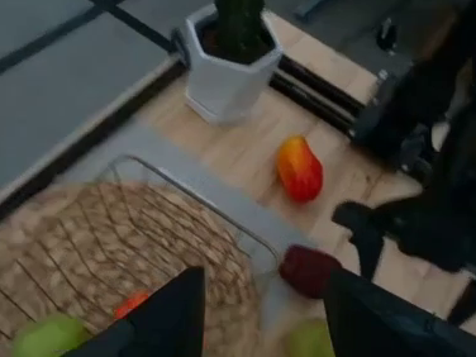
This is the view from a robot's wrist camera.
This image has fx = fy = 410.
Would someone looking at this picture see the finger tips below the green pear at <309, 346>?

No.

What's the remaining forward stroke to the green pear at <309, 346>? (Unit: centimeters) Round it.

The fingertips would come level with the green pear at <309, 346> after a forward move of 31 cm.

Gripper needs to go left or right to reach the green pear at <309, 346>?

With respect to the fingers, the green pear at <309, 346> is located on the right.

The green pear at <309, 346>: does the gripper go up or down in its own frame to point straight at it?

To aim directly at the green pear at <309, 346>, the end effector must shift, in its own frame, down.

